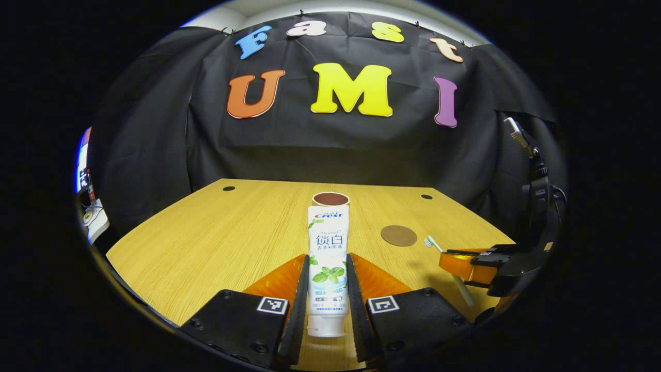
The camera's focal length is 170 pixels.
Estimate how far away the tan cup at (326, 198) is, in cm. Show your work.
Actual size ≈ 7.1 cm
Edge pixels: (312, 198), (348, 198)
Size in the image = 348 - 312 = 36 px
Depth = focal length · actual size / size in the image = 170 · 7.1 / 36 = 33.5 cm
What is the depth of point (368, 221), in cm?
39.6
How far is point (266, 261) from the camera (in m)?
0.250
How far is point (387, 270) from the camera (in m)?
0.242
